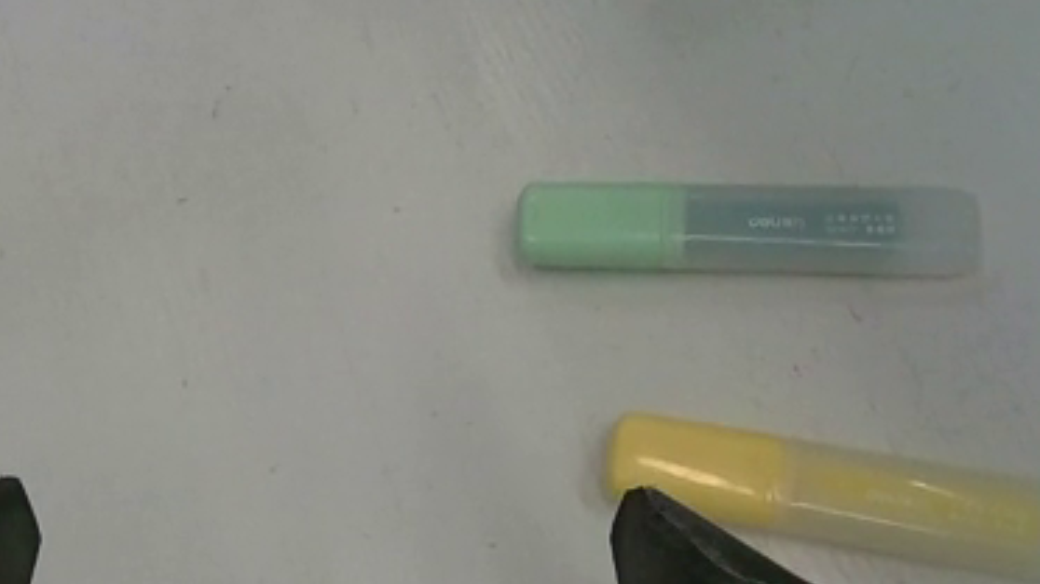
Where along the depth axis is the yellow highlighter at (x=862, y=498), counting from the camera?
About 264 millimeters.
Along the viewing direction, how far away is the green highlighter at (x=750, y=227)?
About 288 millimeters.
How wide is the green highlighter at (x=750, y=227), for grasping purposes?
About 24 millimeters.
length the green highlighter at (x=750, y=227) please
About 119 millimeters.
